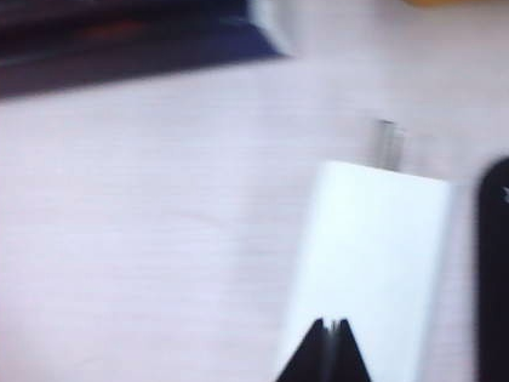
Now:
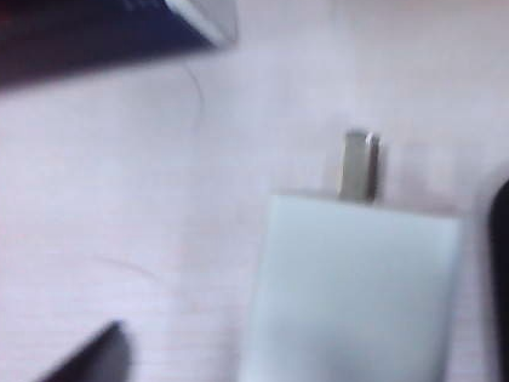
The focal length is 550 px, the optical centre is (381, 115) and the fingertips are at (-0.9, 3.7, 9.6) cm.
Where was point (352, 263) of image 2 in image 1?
[378, 207]
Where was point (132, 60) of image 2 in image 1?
[221, 63]
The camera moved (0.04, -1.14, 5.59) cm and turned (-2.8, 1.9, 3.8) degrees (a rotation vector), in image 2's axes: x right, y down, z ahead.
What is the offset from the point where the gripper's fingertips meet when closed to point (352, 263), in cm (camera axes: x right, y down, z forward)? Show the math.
Same point in image 1: (378, 207)
Lens distortion: small
Without the rotation = (378, 207) rotated by (2.8, -1.9, -3.8) degrees = (365, 180)
Shift in y = 180 - 263 = -83 px
Pixels from centre = 180 - 115 = 65 px
Depth = (focal length * move down - pixels from centre * move ahead) / shift = (550 * (-1.14) - 65 * 5.59) / (-83) = (-627 - 363.35) / (-83) = -990.35 / (-83) = 11.9 cm
Right of the camera = (x - centre x) * depth / focal length = (352 - 381) * 11.9 / 550 = -0.6 cm
Down from the camera = (y - centre y) * depth / focal length = (263 - 115) * 11.9 / 550 = 3.2 cm
From the fingertips = (right, down, depth) - fingertips = (-0.6, 3.2, 11.9) - (-0.9, 3.7, 9.6) = (0.3, -0.5, 2.3) cm
Between the fingers? no
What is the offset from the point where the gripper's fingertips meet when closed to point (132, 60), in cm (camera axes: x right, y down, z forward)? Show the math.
Same point in image 1: (221, 63)
Lens distortion: small
Without the rotation = (221, 63) rotated by (2.8, -1.9, -3.8) degrees = (196, 47)
Shift in x = 196 - 132 = 64 px
Pixels from centre = 196 - 381 = -185 px
Depth = (focal length * move right - pixels from centre * move ahead) / shift = (550 * 0.04 - (-185) * 5.59) / 64 = (22 - (-1034.15)) / 64 = 1056.15 / 64 = 16.5 cm
Right of the camera = (x - centre x) * depth / focal length = (132 - 381) * 16.5 / 550 = -7.5 cm
Down from the camera = (y - centre y) * depth / focal length = (60 - 115) * 16.5 / 550 = -1.6 cm
From the fingertips = (right, down, depth) - fingertips = (-7.5, -1.6, 16.5) - (-0.9, 3.7, 9.6) = (-6.6, -5.3, 6.9) cm
Between the fingers? no
